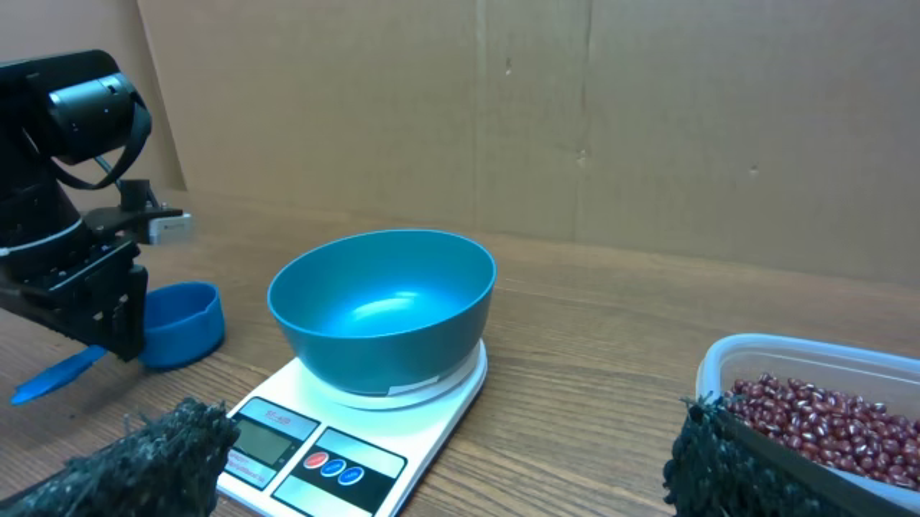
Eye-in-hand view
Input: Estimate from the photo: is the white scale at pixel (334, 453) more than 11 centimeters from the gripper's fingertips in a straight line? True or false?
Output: true
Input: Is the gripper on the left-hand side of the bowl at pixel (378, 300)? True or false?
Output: false
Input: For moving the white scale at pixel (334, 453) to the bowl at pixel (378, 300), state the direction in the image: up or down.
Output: up
